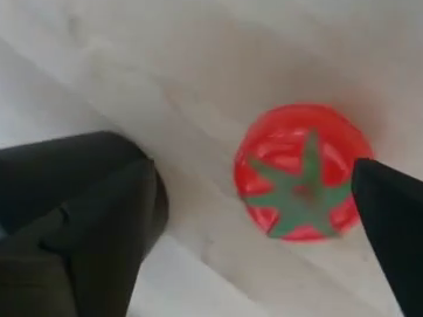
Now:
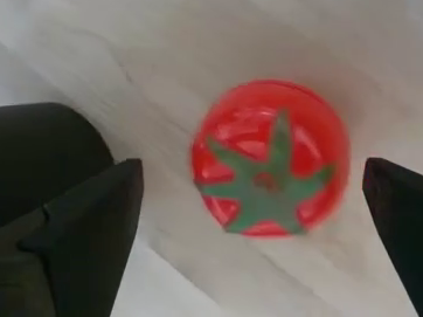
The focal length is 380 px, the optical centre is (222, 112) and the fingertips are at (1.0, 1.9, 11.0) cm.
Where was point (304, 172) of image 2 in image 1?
[334, 183]
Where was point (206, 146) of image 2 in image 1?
[247, 163]
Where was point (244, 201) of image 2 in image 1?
[283, 210]
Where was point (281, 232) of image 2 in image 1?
[317, 236]
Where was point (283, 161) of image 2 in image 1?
[315, 173]
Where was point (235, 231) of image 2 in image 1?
[276, 236]
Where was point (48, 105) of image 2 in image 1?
[101, 134]
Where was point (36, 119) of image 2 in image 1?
[91, 147]
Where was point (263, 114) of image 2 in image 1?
[295, 133]
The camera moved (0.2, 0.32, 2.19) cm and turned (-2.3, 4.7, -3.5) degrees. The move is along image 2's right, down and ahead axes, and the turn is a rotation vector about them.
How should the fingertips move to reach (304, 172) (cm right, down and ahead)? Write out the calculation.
Same point in image 1: (334, 183)
Lens distortion: small
With the camera's turn undone = (334, 183) rotated by (2.3, -4.7, 3.5) degrees = (296, 172)
Disparity in x = 296 - 304 = -8 px, too small to triangulate
Estimated depth ≈ 11.4 cm
Right of the camera = (x - centre x) × depth / focal length = (304 - 222) × 11.4 / 380 = 2.5 cm
Down from the camera = (y - centre y) × depth / focal length = (172 - 112) × 11.4 / 380 = 1.8 cm
Offset = (right, down, depth) - fingertips = (2.5, 1.8, 11.4) - (1.0, 1.9, 11.0) = (1.5, -0.1, 0.4) cm
Would closing now pinch that exact spot? yes
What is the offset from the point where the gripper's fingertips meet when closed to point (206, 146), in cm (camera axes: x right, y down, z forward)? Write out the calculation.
Same point in image 1: (247, 163)
Lens distortion: small
With the camera's turn undone = (247, 163) rotated by (2.3, -4.7, 3.5) degrees = (213, 148)
Disparity in x = 213 - 206 = 7 px, too small to triangulate
Estimated depth ≈ 12.5 cm
Right of the camera = (x - centre x) × depth / focal length = (206 - 222) × 12.5 / 380 = -0.5 cm
Down from the camera = (y - centre y) × depth / focal length = (146 - 112) × 12.5 / 380 = 1.1 cm
Offset = (right, down, depth) - fingertips = (-0.5, 1.1, 12.5) - (1.0, 1.9, 11.0) = (-1.5, -0.8, 1.5) cm
Would closing now pinch that exact spot? no
